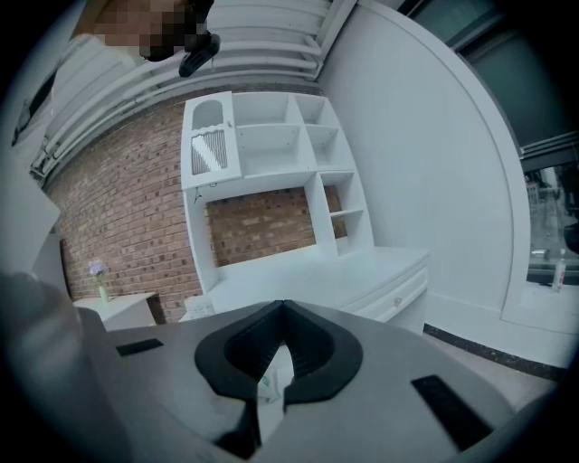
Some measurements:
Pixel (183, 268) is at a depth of 30.1 in.
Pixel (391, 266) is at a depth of 16.7 in.
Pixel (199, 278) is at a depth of 21.3 in.
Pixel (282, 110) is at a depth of 32.1 in.
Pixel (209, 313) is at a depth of 11.5 in.
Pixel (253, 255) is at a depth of 34.9 in.
